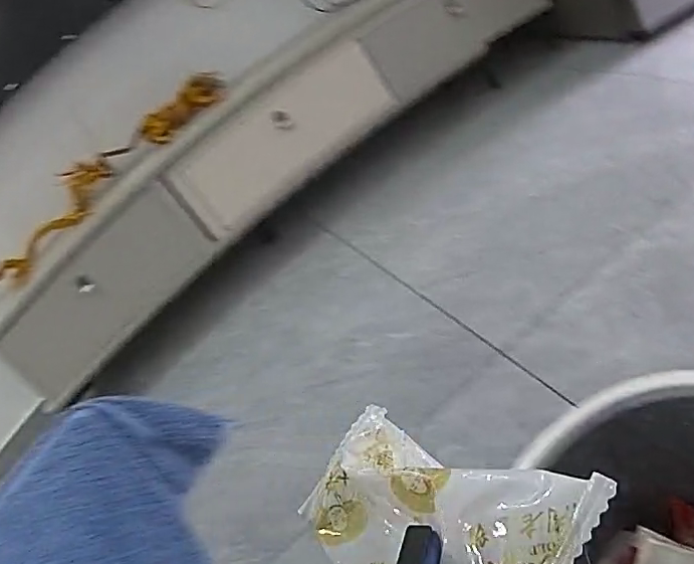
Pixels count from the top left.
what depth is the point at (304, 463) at ~976 millimeters
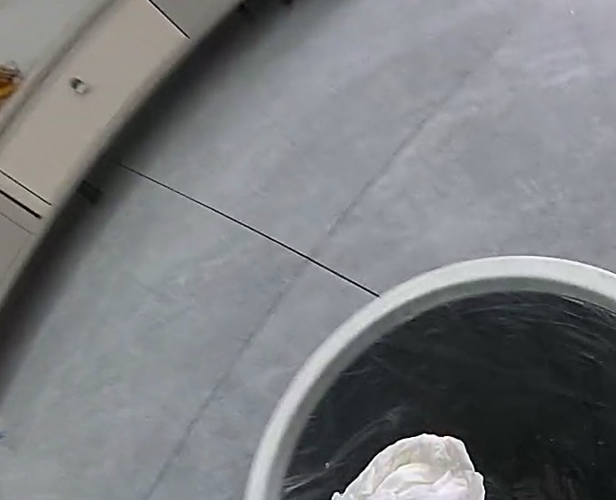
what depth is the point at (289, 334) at ~732 millimeters
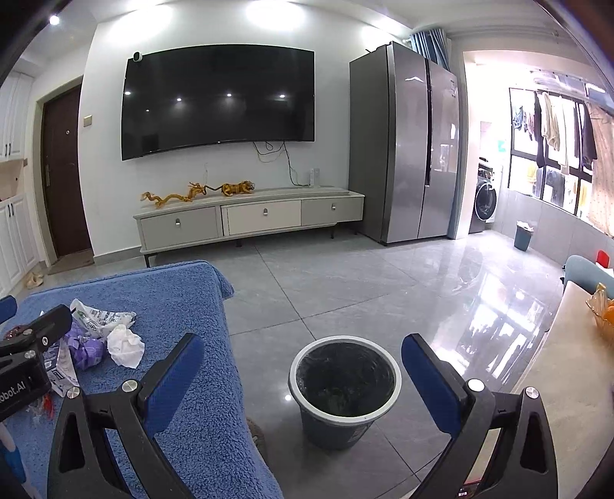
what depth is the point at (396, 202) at ~1692 millimeters
